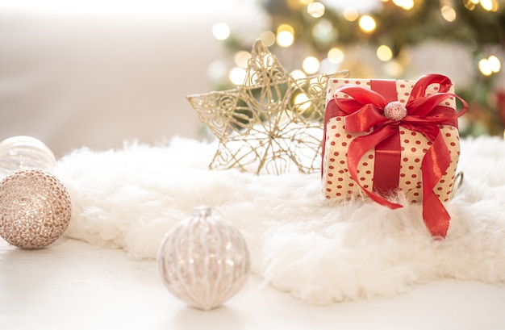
What is the depth separation between the white ball ornament at [204, 260] and the gold wire star ornament at [266, 119], the farther of the two (centimeters)?
Answer: 30.2 centimeters
In this picture, how far from the camera is the red ribbon bow (centimeters)?
Answer: 76.0 centimeters
distance from camera to the point at [394, 117] (centimeters)?
Answer: 75.7 centimeters
Distance from camera: which is greater, the point at [305, 281] or the gift box?
Answer: The gift box
Q: distance between the gold wire star ornament at [266, 119] and the red ribbon bow at [389, 129] (centimeters)?
Answer: 18.9 centimeters
